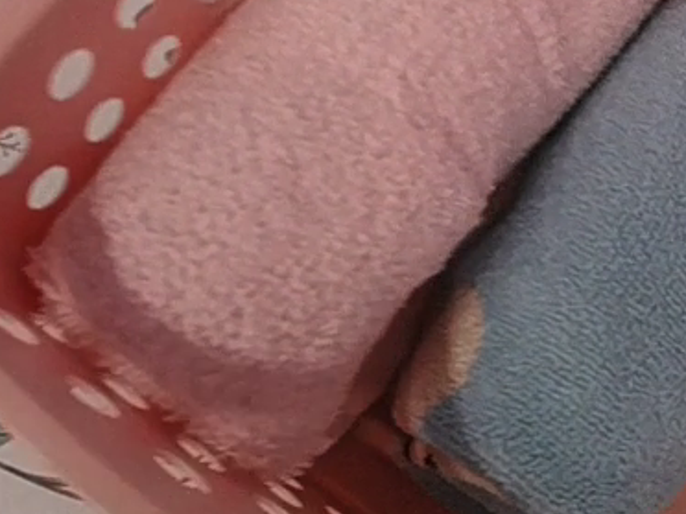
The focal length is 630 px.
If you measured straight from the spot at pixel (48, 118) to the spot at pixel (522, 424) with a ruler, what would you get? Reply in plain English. 3.4 inches or so.
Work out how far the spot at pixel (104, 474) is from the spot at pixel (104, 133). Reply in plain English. They're about 2.3 inches apart.
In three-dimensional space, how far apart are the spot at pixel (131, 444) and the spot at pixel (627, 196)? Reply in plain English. My estimate is 3.6 inches.
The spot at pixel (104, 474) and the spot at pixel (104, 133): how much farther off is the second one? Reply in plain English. Something like 1.4 inches.
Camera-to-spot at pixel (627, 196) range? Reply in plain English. Somewhere near 4.2 inches.
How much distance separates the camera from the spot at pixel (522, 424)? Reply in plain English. Approximately 3.8 inches.
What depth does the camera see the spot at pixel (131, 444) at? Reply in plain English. Its depth is about 2.7 inches.
